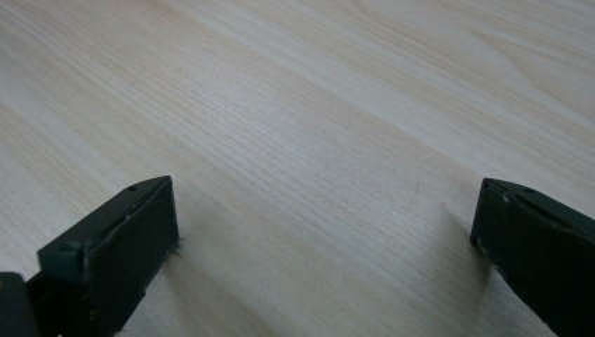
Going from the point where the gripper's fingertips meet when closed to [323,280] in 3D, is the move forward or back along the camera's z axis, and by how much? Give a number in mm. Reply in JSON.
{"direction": "back", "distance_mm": 21}

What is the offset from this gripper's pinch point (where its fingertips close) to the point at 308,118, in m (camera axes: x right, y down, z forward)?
(-0.005, -0.026, 0.006)

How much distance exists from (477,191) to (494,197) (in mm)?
31

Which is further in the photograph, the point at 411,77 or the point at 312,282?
the point at 411,77

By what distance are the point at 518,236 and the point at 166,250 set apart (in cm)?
8.9

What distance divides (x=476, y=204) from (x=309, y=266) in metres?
0.06

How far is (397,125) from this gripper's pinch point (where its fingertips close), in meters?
0.04

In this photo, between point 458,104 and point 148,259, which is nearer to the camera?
point 148,259

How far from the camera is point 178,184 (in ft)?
0.35

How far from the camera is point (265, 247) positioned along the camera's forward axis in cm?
9.6

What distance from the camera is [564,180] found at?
0.11 meters

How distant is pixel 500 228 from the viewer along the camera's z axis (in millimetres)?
75

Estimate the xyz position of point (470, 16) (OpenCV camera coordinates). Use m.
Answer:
(0.083, -0.073, 0.145)

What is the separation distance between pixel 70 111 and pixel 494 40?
184 millimetres

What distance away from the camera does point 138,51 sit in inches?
5.29

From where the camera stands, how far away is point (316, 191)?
0.10m

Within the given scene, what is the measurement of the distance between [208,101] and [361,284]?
0.287 ft

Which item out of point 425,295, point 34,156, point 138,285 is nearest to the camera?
point 138,285

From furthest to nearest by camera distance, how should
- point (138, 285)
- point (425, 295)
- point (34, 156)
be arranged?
1. point (34, 156)
2. point (425, 295)
3. point (138, 285)

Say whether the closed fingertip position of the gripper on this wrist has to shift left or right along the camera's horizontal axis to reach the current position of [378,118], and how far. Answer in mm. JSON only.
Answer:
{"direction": "right", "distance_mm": 23}

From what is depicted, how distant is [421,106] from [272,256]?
82mm

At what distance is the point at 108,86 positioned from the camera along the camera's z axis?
4.93 inches

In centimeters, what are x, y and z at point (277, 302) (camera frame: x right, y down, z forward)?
(-0.6, 3.9, 8.9)

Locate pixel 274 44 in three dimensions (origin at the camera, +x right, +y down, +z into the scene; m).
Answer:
(-0.010, -0.055, 0.136)

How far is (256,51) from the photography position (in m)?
0.13

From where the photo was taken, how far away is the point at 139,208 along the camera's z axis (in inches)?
2.68

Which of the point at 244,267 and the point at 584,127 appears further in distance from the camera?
the point at 584,127
